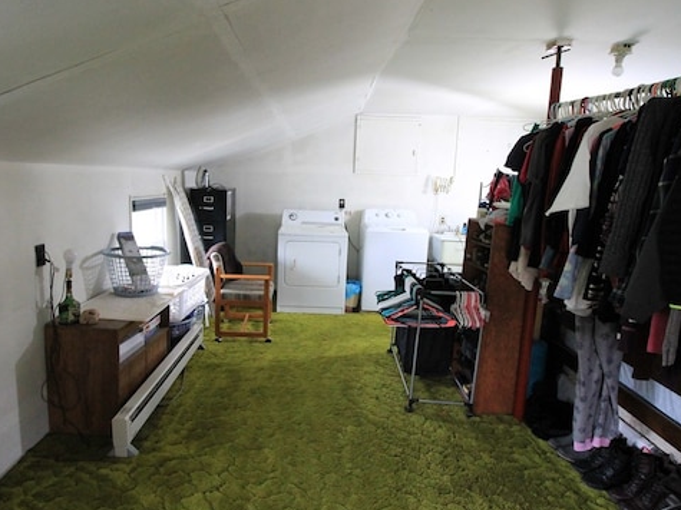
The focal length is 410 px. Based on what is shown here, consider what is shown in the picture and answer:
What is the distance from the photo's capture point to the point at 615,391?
199cm

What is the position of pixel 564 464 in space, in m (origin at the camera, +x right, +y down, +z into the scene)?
(1.14, 1.08, 2.21)

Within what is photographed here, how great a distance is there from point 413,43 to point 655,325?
175cm

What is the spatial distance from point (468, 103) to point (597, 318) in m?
2.91

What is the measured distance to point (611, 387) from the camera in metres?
1.99

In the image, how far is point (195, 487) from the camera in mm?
1824

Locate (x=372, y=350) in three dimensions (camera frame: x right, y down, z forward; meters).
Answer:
(0.25, 0.79, 3.44)

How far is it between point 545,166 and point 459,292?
2.80ft

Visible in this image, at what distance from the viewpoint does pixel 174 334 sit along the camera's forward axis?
9.33ft

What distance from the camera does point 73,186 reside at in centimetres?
220

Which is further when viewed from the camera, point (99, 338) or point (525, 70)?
point (525, 70)

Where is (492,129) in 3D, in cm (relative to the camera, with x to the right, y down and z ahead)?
(173, -145, 485)

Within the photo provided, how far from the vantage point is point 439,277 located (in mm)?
2874

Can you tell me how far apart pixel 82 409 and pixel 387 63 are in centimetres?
272

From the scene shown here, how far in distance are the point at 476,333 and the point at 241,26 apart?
2.28 meters

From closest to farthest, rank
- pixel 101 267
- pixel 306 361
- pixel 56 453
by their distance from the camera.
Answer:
pixel 56 453, pixel 101 267, pixel 306 361

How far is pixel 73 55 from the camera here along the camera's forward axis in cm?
90

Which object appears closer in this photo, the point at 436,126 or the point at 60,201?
the point at 60,201

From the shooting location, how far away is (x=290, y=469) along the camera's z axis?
2.00 m

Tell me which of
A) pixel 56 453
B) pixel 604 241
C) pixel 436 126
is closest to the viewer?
pixel 604 241

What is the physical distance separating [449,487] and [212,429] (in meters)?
1.26

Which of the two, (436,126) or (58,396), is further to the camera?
(436,126)

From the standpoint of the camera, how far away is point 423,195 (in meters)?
4.89
